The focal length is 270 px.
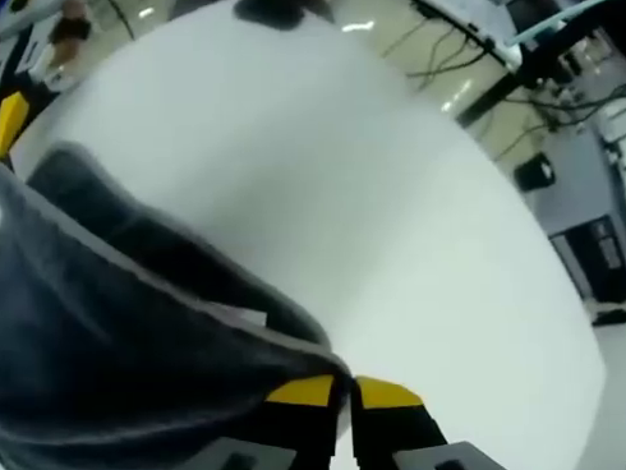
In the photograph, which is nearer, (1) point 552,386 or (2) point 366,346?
(2) point 366,346

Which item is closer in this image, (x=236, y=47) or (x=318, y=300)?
(x=318, y=300)

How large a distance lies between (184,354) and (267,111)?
20.7 cm

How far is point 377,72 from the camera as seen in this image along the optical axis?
0.973 feet

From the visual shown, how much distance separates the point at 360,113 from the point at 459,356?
265 mm

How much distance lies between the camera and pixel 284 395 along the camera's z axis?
0.281 feet

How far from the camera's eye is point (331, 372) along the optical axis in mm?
115

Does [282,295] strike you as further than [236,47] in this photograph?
No

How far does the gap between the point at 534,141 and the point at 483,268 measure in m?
3.040

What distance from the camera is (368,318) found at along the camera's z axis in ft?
0.659

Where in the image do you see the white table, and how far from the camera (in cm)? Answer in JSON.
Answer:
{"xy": [359, 190], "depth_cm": 23.2}

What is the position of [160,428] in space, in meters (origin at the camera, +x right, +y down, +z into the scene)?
(-0.083, 0.098, 0.099)

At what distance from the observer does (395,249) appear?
0.740ft

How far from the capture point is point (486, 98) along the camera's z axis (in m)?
0.416

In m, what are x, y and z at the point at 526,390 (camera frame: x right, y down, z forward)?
(0.276, 0.200, 0.229)

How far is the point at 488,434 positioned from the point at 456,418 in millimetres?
74

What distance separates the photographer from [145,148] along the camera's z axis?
0.189 m

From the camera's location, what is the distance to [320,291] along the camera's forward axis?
0.644 ft

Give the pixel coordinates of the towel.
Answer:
(104, 331)
